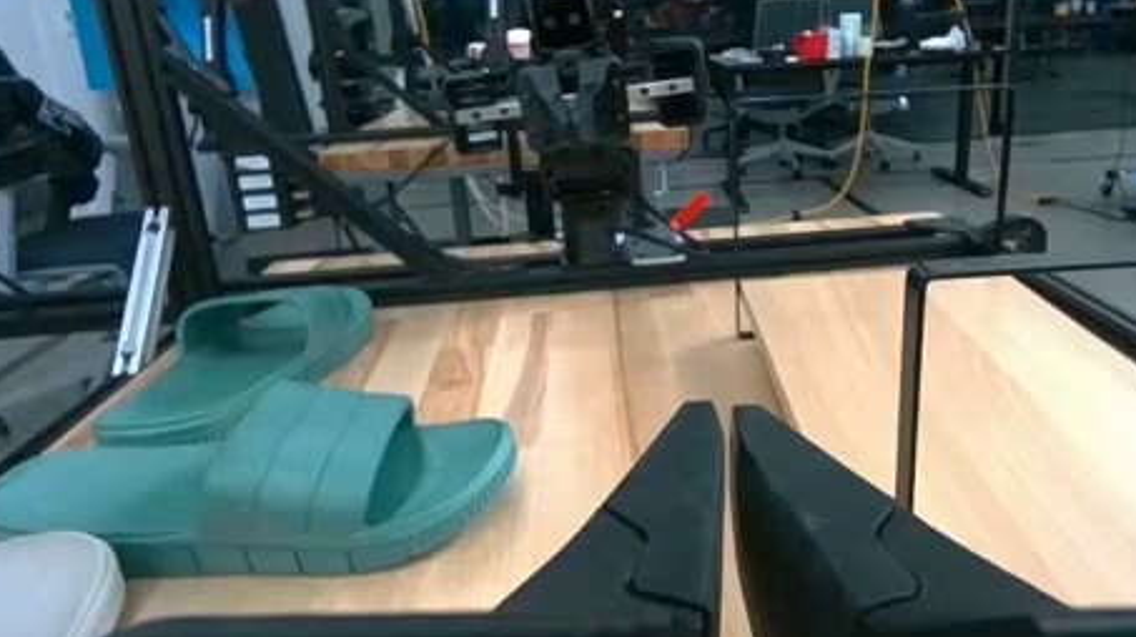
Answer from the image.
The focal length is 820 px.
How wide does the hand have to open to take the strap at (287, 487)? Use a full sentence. The strap at (287, 487) measures 7.4cm across.
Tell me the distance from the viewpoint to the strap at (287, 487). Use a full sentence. The distance from the camera to the strap at (287, 487) is 37.5cm.
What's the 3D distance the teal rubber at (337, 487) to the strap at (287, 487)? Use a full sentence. The teal rubber at (337, 487) and the strap at (287, 487) sit about 2.2cm from each other.
